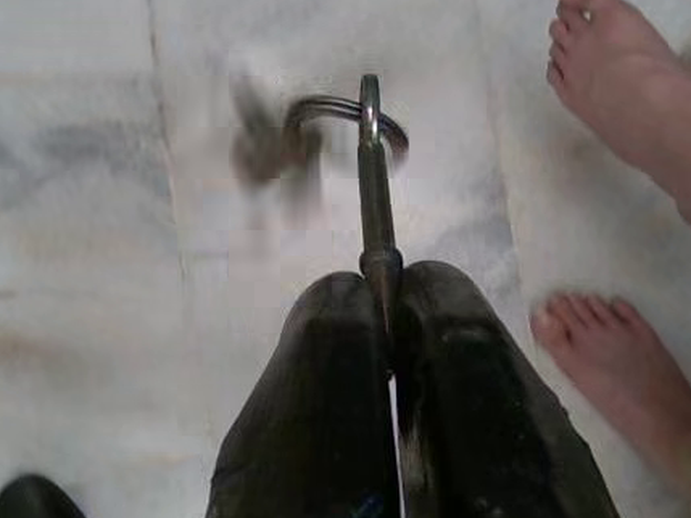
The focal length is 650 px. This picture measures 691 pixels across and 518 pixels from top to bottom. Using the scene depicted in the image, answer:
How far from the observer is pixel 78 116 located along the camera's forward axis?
2.140 ft

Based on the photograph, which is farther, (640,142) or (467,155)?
(467,155)

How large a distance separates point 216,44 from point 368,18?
0.155 m

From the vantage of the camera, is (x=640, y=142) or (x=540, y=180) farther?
(x=540, y=180)

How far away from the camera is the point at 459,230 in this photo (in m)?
0.632

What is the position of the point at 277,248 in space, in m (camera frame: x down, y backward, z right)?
(-0.011, -0.635, -0.067)

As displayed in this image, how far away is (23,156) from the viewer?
2.148 feet

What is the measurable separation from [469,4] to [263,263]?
0.327 metres

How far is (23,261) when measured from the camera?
0.652 m

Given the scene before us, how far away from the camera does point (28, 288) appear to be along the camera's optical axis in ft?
2.134

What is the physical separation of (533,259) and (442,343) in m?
0.585

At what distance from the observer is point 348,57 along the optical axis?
63.7 centimetres

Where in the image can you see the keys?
(356, 135)

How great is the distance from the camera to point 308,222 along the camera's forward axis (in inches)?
24.99

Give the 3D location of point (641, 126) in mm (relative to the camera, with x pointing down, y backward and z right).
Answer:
(-92, -444, 204)

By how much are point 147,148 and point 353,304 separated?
0.615 meters

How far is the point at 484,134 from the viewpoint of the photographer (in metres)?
0.630
